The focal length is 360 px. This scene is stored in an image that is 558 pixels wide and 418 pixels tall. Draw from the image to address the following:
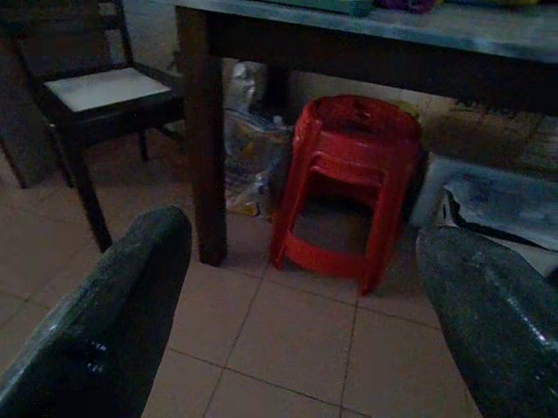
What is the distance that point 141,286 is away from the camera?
0.225 ft

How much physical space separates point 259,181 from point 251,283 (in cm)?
32.9

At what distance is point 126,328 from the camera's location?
6.3 cm

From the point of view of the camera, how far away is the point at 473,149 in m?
1.040

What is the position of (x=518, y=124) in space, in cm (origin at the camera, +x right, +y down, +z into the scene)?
(65.4, -23.3, 96.5)

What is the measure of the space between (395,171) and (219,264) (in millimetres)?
559

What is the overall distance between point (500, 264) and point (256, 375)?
0.836 metres

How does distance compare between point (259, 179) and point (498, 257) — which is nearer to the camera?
point (498, 257)

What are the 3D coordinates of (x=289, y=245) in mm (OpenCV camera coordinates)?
(26, 98, 958)

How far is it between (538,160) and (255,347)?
3.163 feet

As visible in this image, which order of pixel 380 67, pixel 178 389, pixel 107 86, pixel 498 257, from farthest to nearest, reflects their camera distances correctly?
pixel 107 86, pixel 178 389, pixel 380 67, pixel 498 257

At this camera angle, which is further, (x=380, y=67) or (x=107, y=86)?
(x=107, y=86)

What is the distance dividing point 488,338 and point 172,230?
72 millimetres

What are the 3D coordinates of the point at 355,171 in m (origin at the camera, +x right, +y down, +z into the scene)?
(0.166, -0.083, 0.785)

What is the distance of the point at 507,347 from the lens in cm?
6.5

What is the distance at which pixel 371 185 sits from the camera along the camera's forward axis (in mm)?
804

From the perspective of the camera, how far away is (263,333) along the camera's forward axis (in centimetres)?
89.2

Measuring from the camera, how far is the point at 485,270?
0.240ft

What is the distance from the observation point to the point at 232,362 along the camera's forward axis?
83.1cm

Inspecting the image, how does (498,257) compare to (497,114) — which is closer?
(498,257)

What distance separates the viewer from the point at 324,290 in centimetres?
100.1

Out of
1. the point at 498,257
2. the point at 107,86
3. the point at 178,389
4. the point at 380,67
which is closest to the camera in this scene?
the point at 498,257

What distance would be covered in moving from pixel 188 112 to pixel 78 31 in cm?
55.1
